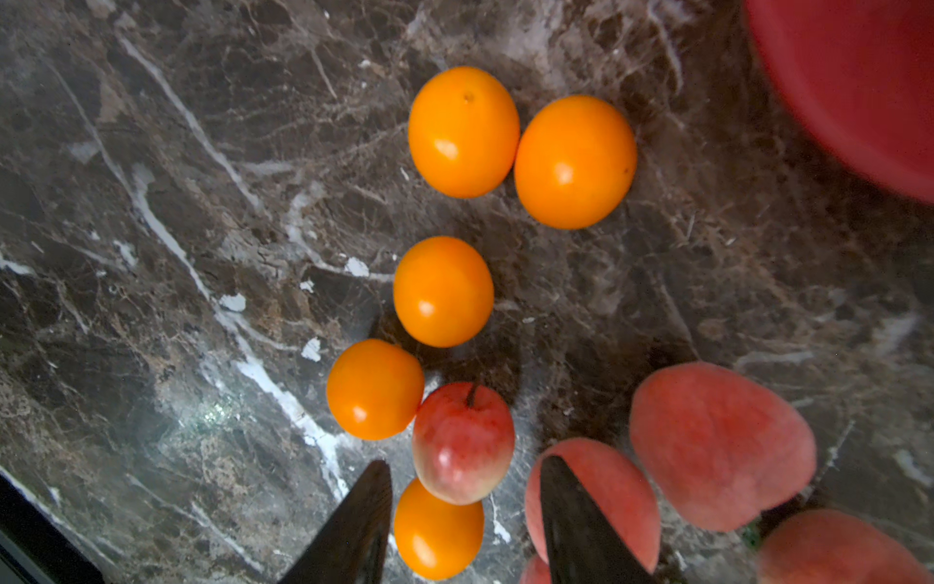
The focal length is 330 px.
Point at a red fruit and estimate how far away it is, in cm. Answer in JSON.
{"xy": [465, 432], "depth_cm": 10.2}
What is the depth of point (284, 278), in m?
0.134
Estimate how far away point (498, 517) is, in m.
0.138
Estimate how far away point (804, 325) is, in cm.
10.9
